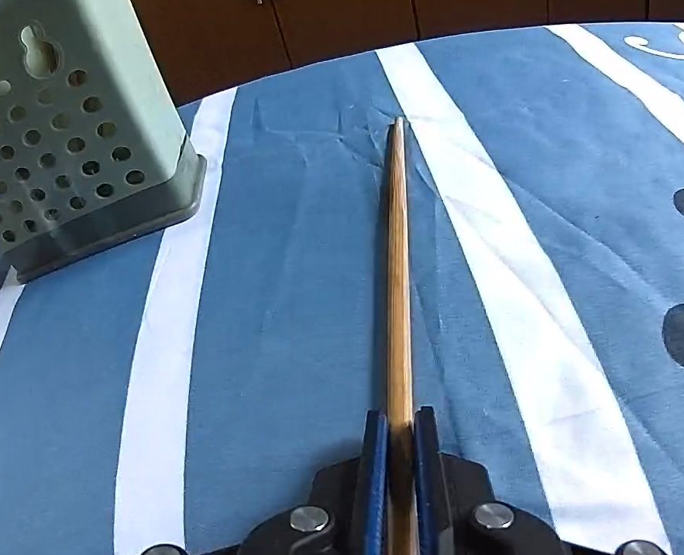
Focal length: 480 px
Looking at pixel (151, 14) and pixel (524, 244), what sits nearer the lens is pixel (524, 244).
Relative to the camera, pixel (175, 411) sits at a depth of 156 millimetres.
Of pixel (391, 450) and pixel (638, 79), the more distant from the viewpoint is pixel (638, 79).
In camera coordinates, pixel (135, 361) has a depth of 176 millimetres.
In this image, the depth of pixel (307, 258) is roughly 189 millimetres.
